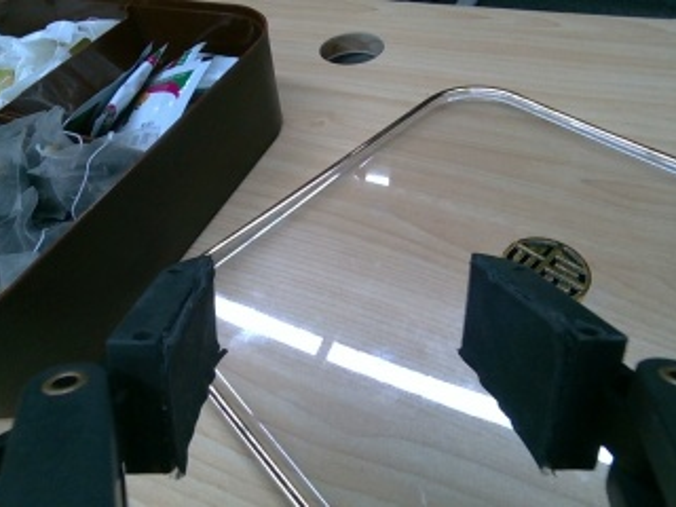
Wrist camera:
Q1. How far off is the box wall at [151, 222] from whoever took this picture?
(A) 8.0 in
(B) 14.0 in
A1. A

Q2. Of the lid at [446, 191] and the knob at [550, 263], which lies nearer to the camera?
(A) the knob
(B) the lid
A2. A

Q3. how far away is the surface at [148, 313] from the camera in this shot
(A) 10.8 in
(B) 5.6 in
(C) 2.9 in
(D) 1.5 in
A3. C

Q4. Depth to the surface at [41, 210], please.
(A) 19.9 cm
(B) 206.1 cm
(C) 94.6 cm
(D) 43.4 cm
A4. A

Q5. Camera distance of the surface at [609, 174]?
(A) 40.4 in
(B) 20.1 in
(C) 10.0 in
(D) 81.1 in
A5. C

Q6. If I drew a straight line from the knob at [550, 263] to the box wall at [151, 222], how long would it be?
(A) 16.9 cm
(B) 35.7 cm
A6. A

